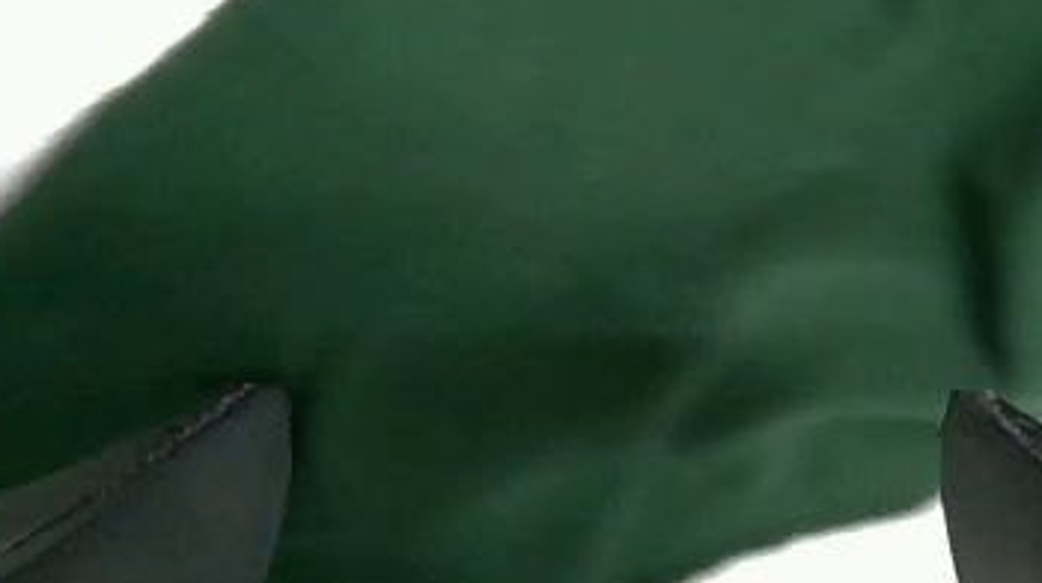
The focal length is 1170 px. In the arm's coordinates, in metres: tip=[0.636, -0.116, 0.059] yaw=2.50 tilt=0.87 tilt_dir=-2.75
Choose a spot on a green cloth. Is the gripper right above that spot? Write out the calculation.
Green cloth: at (921, 19)
Spot straight below the gripper: (513, 366)
Error right in the image ≈ 0.077 m
Error up in the image ≈ 0.052 m
Image right, in the arm's axes = (cos(yaw), sin(yaw)) = (cos(2.50), sin(2.50)) = (-0.801, 0.598)
Image up, in the arm's axes = (-sin(yaw), cos(yaw)) = (-0.598, -0.801)
Move = error right * image right + error up * image up = 0.077 * (-0.801, 0.598) + 0.052 * (-0.598, -0.801) = (-0.093, 0.004) m
Target = tip + move = (0.636, -0.116) + (-0.093, 0.004) = (0.543, -0.112) m
Length of the move = sqrt((-0.093)^2 + 0.004^2) = 0.093 m
Lined up (within 0.02 m)? 0.093 >= 0.02, so no
